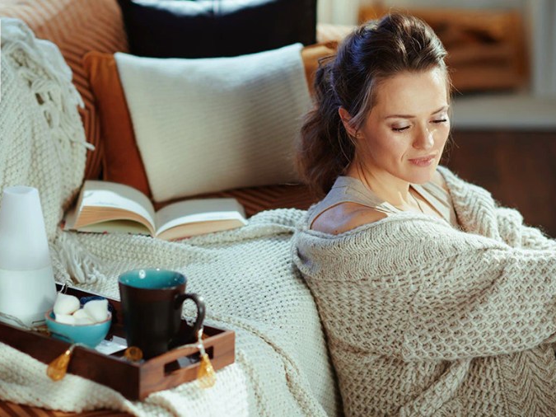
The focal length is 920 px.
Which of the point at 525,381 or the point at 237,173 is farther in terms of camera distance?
the point at 237,173

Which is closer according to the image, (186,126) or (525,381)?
(525,381)

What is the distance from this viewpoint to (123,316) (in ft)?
4.60

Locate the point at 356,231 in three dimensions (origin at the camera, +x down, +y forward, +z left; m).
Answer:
(0.04, 1.68, -0.14)

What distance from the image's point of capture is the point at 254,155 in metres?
2.40

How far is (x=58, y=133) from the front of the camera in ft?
6.96

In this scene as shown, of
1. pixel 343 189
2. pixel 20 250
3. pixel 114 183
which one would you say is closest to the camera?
pixel 20 250

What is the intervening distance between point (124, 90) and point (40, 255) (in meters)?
0.91

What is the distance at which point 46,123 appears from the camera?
209cm

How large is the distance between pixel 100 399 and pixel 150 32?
147 cm

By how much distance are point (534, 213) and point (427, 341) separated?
205cm

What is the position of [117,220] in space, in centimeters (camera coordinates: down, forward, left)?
(3, 212, 37)

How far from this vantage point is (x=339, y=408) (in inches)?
75.3

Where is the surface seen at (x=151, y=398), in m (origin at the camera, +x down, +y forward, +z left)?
(0.28, 1.37, 0.19)

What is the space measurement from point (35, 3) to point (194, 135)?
0.58 metres

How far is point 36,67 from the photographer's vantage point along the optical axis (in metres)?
2.12

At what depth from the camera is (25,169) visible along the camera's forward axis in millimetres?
1948

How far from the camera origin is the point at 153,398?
136 cm

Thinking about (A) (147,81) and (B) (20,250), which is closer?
(B) (20,250)

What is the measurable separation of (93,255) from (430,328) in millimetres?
736

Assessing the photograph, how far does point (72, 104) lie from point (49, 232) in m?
0.37

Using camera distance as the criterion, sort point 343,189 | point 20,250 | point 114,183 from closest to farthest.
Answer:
1. point 20,250
2. point 343,189
3. point 114,183

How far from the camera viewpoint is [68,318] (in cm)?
145
